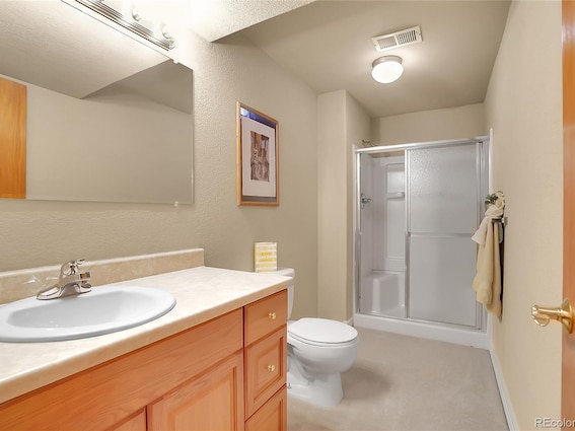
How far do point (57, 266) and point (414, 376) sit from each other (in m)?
2.32

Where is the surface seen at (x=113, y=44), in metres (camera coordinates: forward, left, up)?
(1.26, 0.77, 0.75)

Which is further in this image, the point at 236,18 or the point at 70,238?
the point at 236,18

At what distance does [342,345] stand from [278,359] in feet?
2.05

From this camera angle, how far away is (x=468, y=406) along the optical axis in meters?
1.86

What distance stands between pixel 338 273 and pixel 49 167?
2.51 metres

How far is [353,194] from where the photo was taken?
3.18 m

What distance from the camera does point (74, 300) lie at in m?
0.96

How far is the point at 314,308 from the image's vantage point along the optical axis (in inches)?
118

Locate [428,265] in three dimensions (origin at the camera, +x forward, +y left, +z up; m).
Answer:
(3.04, -1.41, -0.50)

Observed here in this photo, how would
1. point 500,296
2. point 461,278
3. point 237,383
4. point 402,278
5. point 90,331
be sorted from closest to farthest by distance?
point 90,331 → point 237,383 → point 500,296 → point 461,278 → point 402,278

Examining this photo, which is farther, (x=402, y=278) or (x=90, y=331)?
(x=402, y=278)

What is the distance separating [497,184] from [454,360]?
1468 millimetres

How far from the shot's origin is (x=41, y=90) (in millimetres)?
1020

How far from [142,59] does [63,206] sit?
0.79m

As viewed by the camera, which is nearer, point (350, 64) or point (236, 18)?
point (236, 18)

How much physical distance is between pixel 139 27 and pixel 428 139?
3392 mm

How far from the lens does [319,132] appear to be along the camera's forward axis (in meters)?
3.09

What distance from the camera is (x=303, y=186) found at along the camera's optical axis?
2.81 metres

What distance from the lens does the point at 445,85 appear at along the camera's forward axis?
2935 millimetres

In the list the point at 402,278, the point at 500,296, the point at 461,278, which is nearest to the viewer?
the point at 500,296

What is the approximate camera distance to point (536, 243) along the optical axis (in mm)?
1274

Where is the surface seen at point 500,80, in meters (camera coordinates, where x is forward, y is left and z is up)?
(2.16, -1.51, 0.96)
